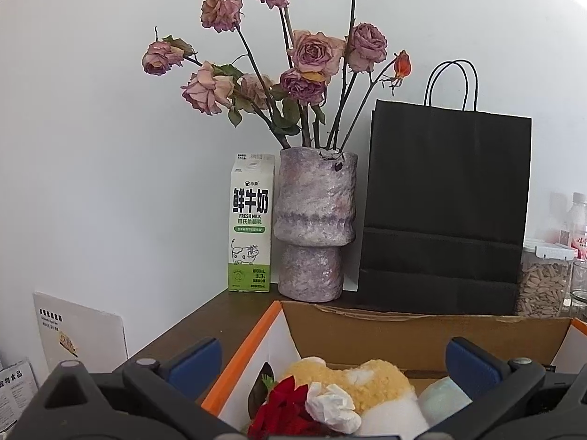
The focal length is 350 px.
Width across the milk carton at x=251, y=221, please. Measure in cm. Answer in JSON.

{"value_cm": 7.1}

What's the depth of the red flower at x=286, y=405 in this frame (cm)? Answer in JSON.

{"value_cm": 18.9}

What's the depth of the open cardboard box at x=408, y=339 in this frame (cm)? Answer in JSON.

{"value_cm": 33.9}

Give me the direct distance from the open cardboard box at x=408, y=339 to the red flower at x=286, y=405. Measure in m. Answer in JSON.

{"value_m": 0.181}

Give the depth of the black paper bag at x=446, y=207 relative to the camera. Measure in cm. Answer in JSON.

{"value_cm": 50.7}

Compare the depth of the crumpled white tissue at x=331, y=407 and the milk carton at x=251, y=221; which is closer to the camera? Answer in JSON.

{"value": "crumpled white tissue"}

